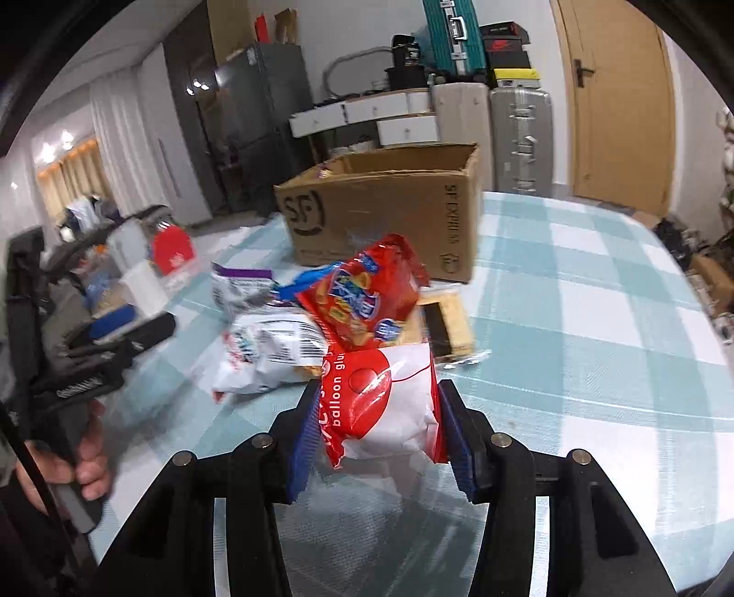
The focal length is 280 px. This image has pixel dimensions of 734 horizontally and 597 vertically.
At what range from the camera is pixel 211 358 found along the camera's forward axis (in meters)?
0.222

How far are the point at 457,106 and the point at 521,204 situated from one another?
127.3 cm

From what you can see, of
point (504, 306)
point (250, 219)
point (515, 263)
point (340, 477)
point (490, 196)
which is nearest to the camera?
point (340, 477)

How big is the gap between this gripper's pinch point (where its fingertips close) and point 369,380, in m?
0.027

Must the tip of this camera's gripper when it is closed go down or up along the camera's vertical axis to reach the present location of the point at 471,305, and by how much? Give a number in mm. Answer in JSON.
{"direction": "up", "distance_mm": 47}

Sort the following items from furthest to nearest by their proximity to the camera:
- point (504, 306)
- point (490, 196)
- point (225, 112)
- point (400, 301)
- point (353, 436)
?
point (225, 112), point (490, 196), point (504, 306), point (400, 301), point (353, 436)

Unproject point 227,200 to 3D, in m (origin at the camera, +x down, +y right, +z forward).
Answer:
(-1.185, -1.523, 2.376)

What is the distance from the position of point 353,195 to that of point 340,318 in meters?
0.125

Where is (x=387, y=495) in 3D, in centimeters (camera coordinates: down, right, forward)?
(8.9, 0.5, 12.2)

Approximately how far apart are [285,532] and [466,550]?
9.0 cm

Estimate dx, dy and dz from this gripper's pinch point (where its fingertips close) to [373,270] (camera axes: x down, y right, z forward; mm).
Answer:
(-63, -4, 26)

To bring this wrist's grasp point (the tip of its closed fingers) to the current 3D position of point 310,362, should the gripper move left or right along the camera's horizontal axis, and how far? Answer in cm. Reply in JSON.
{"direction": "left", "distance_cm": 4.1}

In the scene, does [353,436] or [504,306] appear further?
[504,306]

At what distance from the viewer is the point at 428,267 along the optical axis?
9.72 inches

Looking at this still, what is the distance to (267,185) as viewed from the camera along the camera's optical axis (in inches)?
78.57

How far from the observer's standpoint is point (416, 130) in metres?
1.367

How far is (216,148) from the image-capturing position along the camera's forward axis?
1.963 m

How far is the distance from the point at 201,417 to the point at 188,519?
0.526 feet

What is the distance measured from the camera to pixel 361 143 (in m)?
1.589

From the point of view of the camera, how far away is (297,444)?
0.234 ft

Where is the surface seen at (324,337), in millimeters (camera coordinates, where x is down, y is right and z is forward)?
(12, -33, 171)

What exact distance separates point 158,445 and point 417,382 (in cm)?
20.7

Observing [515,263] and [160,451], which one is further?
[515,263]

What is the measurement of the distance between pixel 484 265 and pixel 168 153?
3.535m

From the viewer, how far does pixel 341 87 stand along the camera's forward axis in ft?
5.428

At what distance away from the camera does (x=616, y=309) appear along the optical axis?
18.1 centimetres
